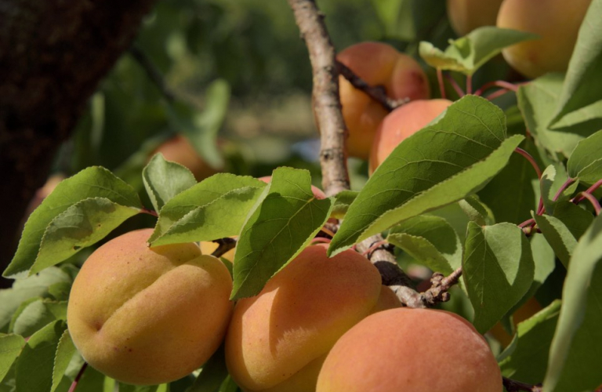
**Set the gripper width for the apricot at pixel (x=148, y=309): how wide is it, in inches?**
2 inches.

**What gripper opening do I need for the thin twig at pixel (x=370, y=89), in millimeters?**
4 millimeters.

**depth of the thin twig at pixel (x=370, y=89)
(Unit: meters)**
0.43 meters.

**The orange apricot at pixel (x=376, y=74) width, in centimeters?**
5 centimeters.

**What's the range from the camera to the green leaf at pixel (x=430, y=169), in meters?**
0.29 meters.

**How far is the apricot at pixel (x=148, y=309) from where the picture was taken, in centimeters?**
31 centimeters.

